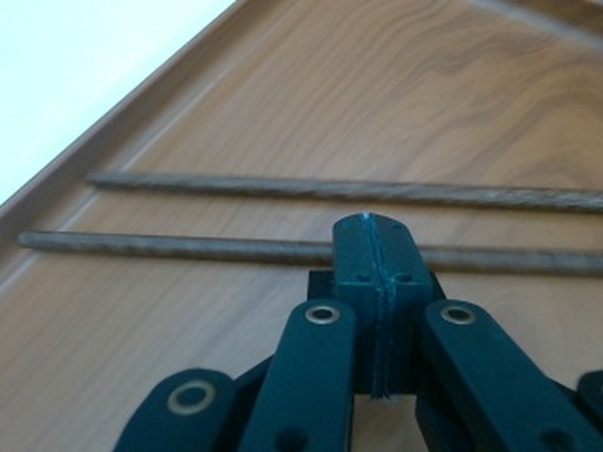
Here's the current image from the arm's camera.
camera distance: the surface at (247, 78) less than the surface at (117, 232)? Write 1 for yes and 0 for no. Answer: 0
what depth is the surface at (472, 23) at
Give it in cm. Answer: 15.6 cm
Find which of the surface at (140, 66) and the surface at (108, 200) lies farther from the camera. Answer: the surface at (140, 66)
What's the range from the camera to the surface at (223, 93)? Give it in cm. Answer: 14.5 cm
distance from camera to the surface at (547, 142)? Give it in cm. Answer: 13.0 cm
